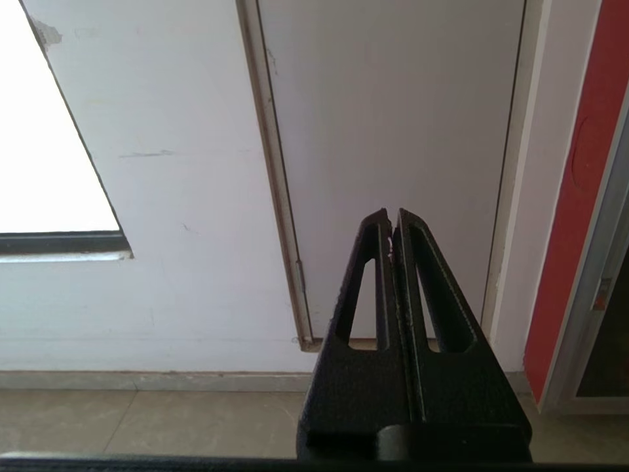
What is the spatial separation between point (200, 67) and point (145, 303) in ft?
2.418

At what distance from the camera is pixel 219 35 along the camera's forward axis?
85.3 centimetres

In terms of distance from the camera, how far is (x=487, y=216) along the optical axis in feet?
3.311

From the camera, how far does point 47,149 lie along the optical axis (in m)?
1.164

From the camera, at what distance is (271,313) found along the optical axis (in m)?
1.261

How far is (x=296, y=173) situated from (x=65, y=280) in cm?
79.5

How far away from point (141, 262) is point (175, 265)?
9.5 cm

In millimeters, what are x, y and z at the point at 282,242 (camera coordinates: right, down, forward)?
(-82, 17, 1121)

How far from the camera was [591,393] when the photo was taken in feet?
3.253

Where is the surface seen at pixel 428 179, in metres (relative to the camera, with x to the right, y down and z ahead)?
(0.267, -0.132, 0.982)

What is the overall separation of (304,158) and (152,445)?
1000 mm

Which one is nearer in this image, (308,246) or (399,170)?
(399,170)

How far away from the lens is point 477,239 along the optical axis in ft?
3.450

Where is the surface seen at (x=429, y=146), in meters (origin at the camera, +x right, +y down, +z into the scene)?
(0.258, -0.201, 0.938)

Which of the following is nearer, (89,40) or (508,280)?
(89,40)

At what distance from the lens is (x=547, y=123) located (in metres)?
0.833

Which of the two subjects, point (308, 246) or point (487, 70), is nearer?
point (487, 70)

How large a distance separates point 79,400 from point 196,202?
975 mm

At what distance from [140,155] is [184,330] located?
0.580 meters

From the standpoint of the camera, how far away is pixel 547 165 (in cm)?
88.0

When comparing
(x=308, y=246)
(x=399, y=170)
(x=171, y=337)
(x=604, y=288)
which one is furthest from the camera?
(x=171, y=337)

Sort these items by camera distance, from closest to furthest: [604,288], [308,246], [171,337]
[604,288], [308,246], [171,337]

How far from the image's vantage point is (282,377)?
140.0 centimetres
